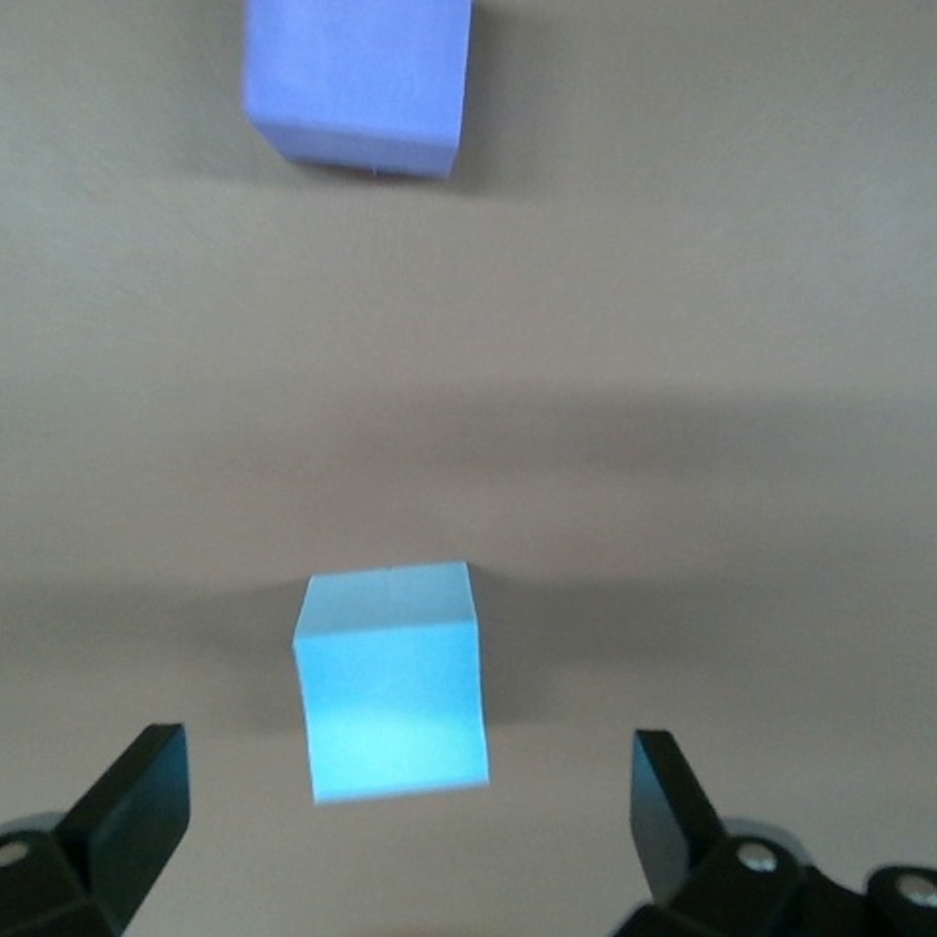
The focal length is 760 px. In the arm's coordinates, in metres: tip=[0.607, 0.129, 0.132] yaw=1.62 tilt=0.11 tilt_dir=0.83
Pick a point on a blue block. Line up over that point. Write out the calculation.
Blue block: at (393, 674)
Spot straight below the gripper: (409, 555)
Error right in the picture ≈ -0.007 m
Error up in the picture ≈ -0.022 m
Picture right, in the arm's axes = (cos(yaw), sin(yaw)) = (cos(1.62), sin(1.62)) = (-0.049, 0.999)
Picture up, in the arm's axes = (-sin(yaw), cos(yaw)) = (-0.999, -0.049)
Move = error right × picture right + error up × picture up = -0.007 × (-0.049, 0.999) + (-0.022) × (-0.999, -0.049) = (0.022, -0.006) m
Target = tip + move = (0.607, 0.129) + (0.022, -0.006) = (0.629, 0.123) m
Length of the move = √(0.022² + (-0.006)²) = 0.023 m
Already lined up (within 0.02 m)? 0.023 ≥ 0.02, so no
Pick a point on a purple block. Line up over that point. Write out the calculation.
Purple block: at (358, 82)
Spot straight below the gripper: (409, 555)
Error right in the picture ≈ -0.010 m
Error up in the picture ≈ 0.156 m
Picture right, in the arm's axes = (cos(yaw), sin(yaw)) = (cos(1.62), sin(1.62)) = (-0.049, 0.999)
Picture up, in the arm's axes = (-sin(yaw), cos(yaw)) = (-0.999, -0.049)
Move = error right × picture right + error up × picture up = -0.010 × (-0.049, 0.999) + 0.156 × (-0.999, -0.049) = (-0.155, -0.018) m
Target = tip + move = (0.607, 0.129) + (-0.155, -0.018) = (0.452, 0.111) m
Length of the move = √((-0.155)² + (-0.018)²) = 0.156 m
Already lined up (within 0.02 m)? 0.156 ≥ 0.02, so no
